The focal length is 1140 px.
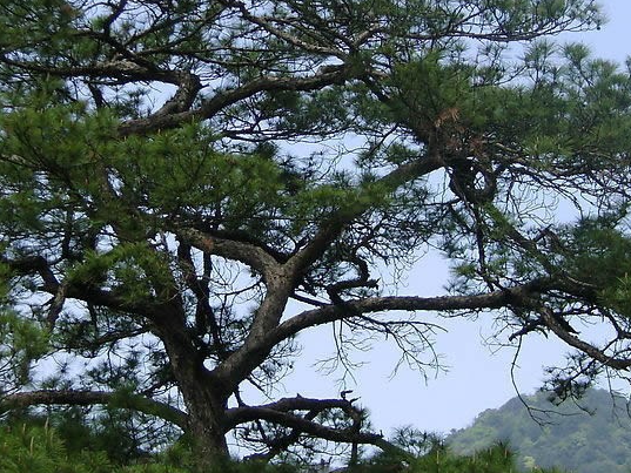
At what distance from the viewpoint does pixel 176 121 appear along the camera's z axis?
7130 mm

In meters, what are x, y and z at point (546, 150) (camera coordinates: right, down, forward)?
(1.26, -0.47, 6.18)

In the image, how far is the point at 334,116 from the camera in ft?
25.1

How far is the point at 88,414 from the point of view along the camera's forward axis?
20.9 ft

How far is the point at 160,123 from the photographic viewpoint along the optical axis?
7105 mm

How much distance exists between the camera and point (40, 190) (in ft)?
19.5

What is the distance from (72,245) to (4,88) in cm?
113

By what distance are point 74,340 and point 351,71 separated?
2.42 meters

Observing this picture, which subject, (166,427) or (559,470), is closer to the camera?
(559,470)

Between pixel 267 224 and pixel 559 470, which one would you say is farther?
pixel 267 224

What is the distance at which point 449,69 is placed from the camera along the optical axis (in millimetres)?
6221

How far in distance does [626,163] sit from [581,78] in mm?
713

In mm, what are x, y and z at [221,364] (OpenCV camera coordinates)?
(-580, 789, 7091)

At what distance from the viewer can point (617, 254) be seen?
6.10 m

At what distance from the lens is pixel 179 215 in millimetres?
5781

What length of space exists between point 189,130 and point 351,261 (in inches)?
72.4

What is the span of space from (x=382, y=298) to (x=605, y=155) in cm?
155

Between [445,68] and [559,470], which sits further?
[445,68]

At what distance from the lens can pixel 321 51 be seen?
652cm

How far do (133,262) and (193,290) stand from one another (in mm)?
1156

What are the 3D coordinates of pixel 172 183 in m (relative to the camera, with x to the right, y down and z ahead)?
(-0.69, -0.25, 5.48)
